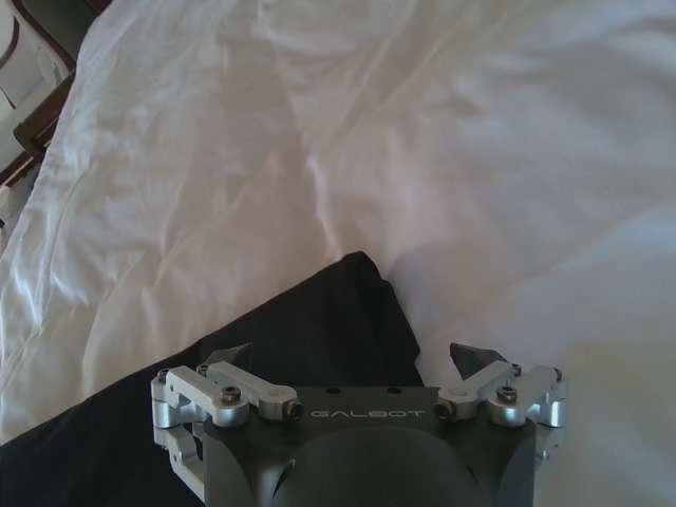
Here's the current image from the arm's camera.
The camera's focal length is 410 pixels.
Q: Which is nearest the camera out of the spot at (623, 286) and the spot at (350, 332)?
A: the spot at (623, 286)
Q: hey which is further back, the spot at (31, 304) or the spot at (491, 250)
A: the spot at (31, 304)
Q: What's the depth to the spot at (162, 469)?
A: 0.279 m
